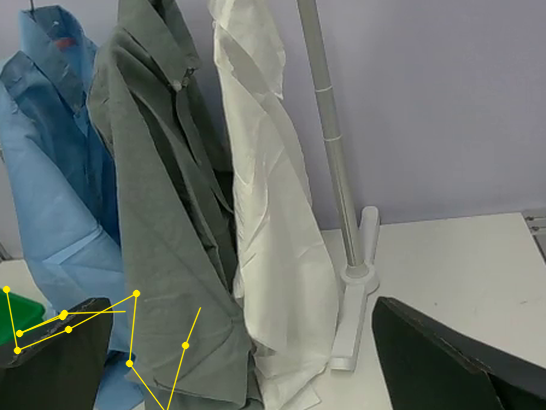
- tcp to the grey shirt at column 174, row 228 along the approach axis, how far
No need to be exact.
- 235 millimeters
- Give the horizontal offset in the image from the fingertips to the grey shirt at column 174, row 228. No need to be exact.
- left 68 millimeters
